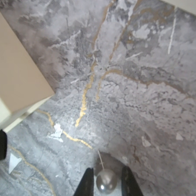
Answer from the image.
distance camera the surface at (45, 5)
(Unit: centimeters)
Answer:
8.6 centimeters
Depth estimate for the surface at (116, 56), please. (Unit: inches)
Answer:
3.2 inches
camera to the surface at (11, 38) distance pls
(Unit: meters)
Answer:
0.090 meters
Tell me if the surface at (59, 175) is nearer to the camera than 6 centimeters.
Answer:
No
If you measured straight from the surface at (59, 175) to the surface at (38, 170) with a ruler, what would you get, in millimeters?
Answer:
18 millimeters
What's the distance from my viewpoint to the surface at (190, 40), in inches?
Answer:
2.8 inches
